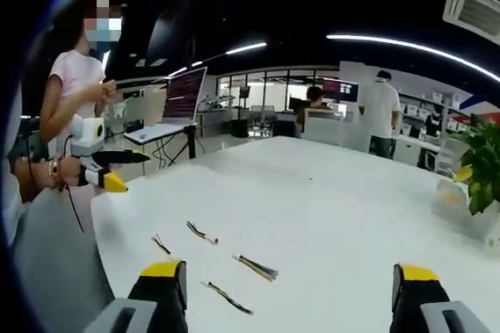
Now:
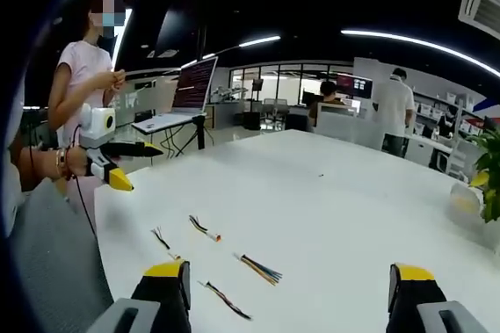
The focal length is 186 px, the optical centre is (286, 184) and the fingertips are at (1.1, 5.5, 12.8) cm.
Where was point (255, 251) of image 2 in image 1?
[251, 251]
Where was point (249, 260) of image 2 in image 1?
[246, 260]
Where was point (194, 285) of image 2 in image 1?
[192, 285]
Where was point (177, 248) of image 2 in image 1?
[177, 252]
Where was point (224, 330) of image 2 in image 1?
[227, 326]
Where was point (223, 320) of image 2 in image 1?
[224, 316]
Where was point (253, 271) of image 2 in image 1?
[251, 269]
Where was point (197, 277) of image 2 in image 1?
[198, 278]
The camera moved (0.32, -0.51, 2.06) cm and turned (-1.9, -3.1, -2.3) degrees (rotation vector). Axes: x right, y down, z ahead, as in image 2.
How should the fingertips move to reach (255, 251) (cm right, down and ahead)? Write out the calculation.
In image 1: (251, 251)
Lens distortion: small
Corrected for the turn = (251, 251) rotated by (1.9, 3.1, 2.3) degrees = (259, 242)
Disparity in y = 242 − 251 = -9 px, too small to triangulate
Estimated depth ≈ 27.5 cm
Right of the camera ≈ -4.8 cm
Down from the camera ≈ 10.6 cm
Offset = (right, down, depth) − fingertips = (-4.8, 10.6, 27.5) − (1.1, 5.5, 12.8) = (-5.9, 5.1, 14.7) cm
Is that point where the fingertips would close? no
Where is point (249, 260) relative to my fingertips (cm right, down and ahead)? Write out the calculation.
In image 1: (246, 260)
Lens distortion: small
Corrected for the turn = (246, 260) rotated by (1.9, 3.1, 2.3) degrees = (254, 251)
Disparity in y = 251 − 260 = -9 px, too small to triangulate
Estimated depth ≈ 25.7 cm
Right of the camera ≈ -5.5 cm
Down from the camera ≈ 11.4 cm
Offset = (right, down, depth) − fingertips = (-5.5, 11.4, 25.7) − (1.1, 5.5, 12.8) = (-6.6, 5.9, 12.9) cm
Is that point where the fingertips would close? no
